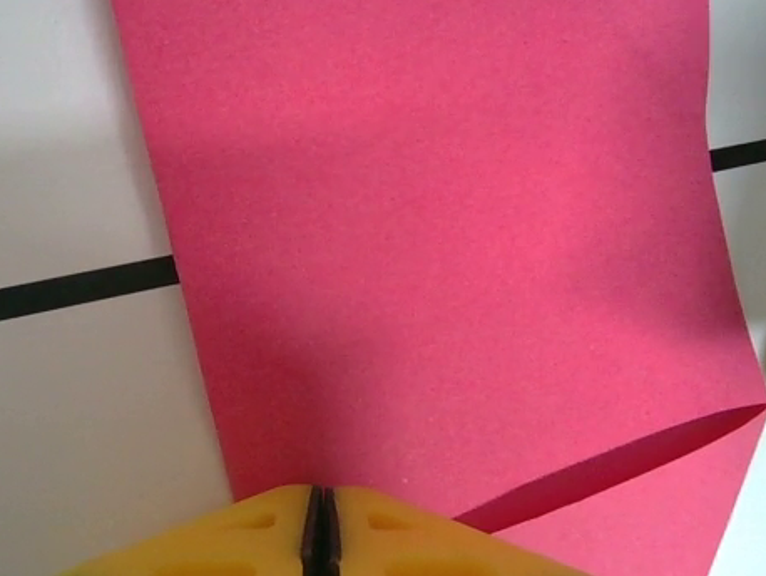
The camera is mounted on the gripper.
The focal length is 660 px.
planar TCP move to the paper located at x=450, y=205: 2.0 cm to the right; 3.7 cm up.
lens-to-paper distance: 10.1 cm.
